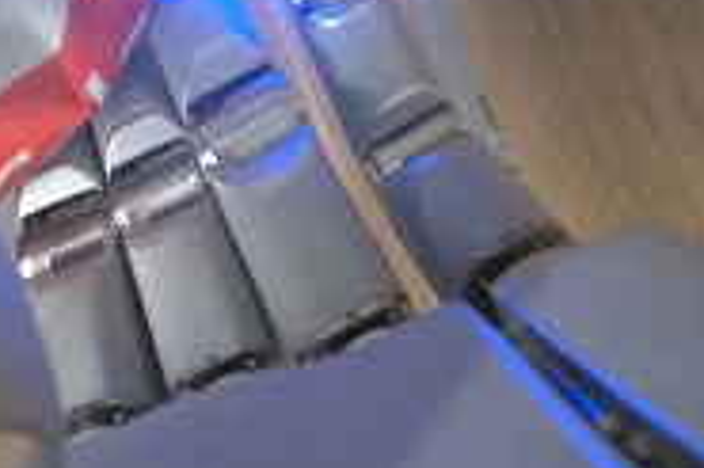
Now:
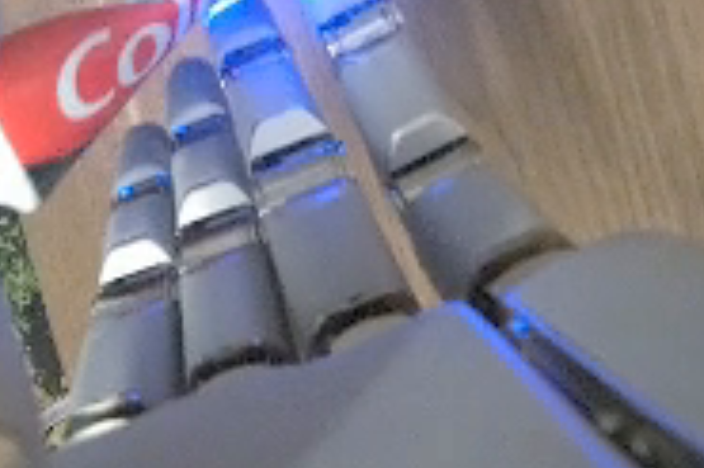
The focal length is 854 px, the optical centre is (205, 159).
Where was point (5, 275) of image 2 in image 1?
hidden
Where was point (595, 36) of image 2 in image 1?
out of view
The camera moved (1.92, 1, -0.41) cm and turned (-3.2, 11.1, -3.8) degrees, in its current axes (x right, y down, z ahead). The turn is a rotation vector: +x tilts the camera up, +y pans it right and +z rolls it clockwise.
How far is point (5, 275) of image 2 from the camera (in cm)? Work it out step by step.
In image 1: hidden, so can't triangulate
Depth ~ 54.0 cm
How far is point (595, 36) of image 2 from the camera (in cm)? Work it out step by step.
In image 1: out of view, so can't triangulate
Depth ~ 22.0 cm
